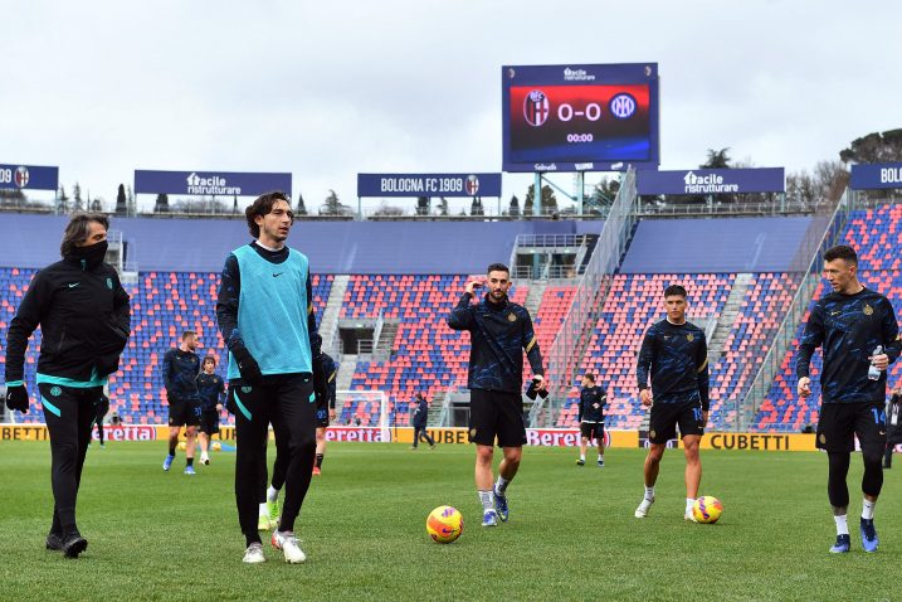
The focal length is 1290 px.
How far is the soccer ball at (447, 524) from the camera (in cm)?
965.6
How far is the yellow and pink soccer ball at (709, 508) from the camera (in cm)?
1216.4
